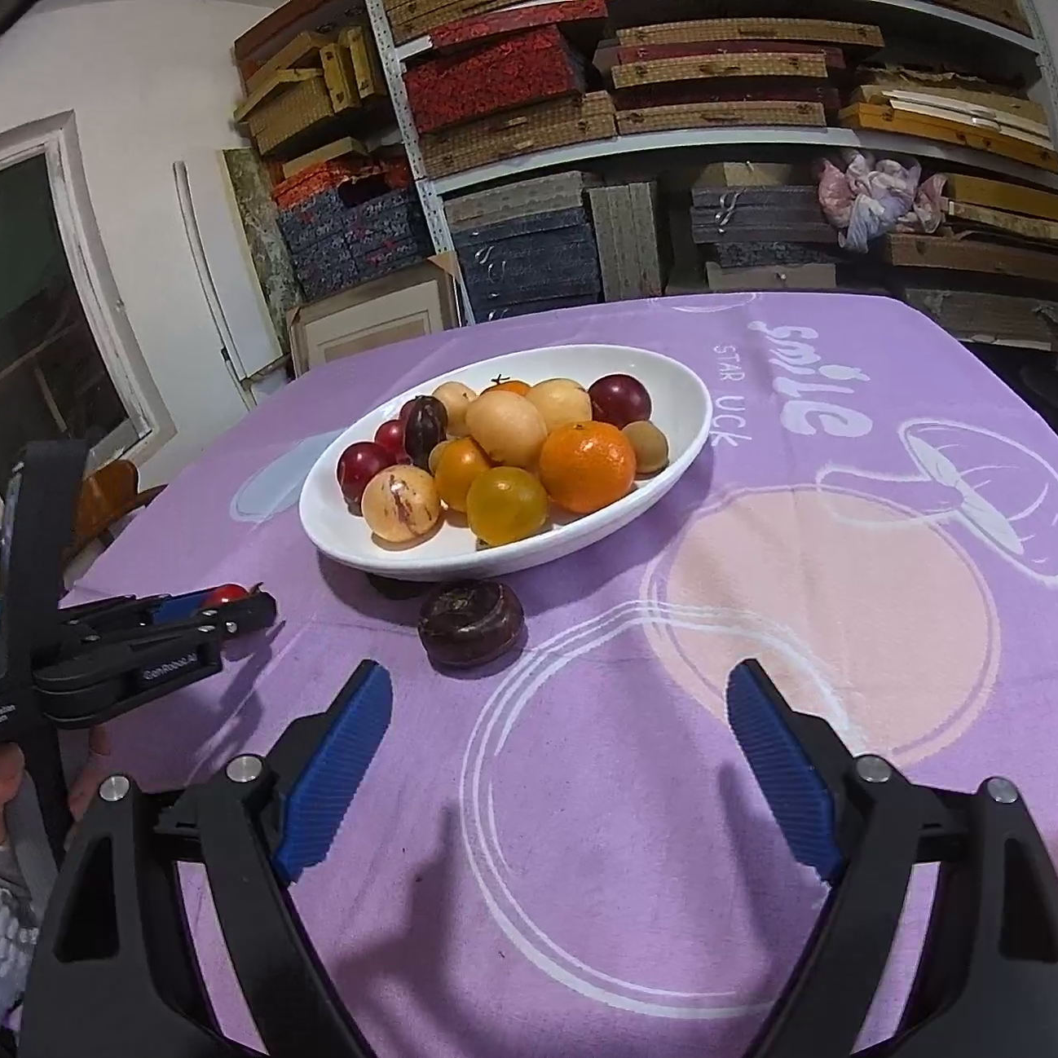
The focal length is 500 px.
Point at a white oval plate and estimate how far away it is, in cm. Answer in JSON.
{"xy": [681, 403], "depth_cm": 29.6}
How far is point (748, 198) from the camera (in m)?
0.994
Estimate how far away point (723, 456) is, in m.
0.288
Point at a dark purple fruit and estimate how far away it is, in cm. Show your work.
Pixel: (473, 623)
Endpoints: (418, 624), (524, 624)
Size in the image = 524 - 418 = 106 px
Actual size ~ 4.4 cm
Depth = focal length * actual size / size in the image = 500 * 4.4 / 106 = 20.8 cm
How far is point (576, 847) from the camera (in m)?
0.137
